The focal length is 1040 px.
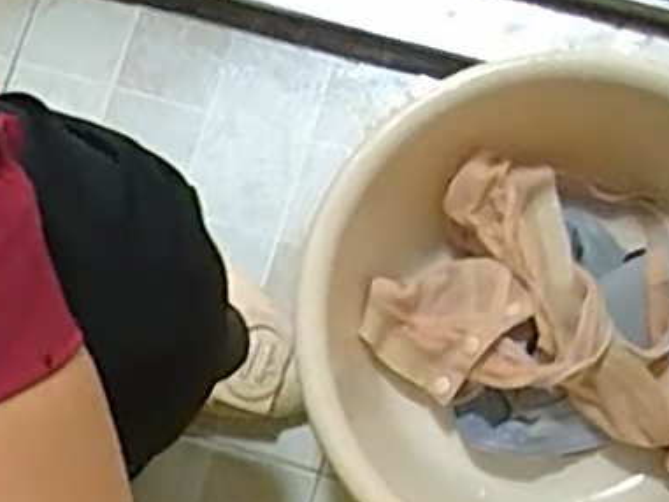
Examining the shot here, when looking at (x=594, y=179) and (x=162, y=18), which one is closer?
(x=594, y=179)

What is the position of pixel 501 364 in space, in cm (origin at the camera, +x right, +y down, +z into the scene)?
(10.5, 7.2, 64.8)

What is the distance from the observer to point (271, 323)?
703 mm

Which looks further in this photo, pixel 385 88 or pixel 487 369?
pixel 385 88

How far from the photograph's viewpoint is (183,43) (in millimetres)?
792

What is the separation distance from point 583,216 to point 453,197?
0.091 metres

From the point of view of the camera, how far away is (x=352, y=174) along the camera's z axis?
0.610 metres

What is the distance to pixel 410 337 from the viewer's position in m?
0.686

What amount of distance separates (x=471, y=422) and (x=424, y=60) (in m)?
0.258

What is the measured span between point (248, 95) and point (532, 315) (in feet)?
0.912

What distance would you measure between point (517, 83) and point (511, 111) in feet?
0.083

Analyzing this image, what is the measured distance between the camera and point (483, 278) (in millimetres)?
678

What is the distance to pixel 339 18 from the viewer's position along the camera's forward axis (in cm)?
74.9

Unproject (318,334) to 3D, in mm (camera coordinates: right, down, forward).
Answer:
(-9, 49, 613)

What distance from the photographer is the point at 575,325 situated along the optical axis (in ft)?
2.078

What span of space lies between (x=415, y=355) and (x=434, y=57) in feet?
0.702

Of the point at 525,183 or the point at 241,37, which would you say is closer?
the point at 525,183

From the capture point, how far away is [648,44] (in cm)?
71.7

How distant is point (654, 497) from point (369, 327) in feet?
0.720

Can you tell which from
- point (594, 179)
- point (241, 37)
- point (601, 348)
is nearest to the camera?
point (601, 348)

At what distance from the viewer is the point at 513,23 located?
0.740 meters

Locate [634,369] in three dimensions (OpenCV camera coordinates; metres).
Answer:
(0.187, 0.074, 0.632)

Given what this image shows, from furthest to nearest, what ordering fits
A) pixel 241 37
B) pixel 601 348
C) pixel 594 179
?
pixel 241 37 → pixel 594 179 → pixel 601 348
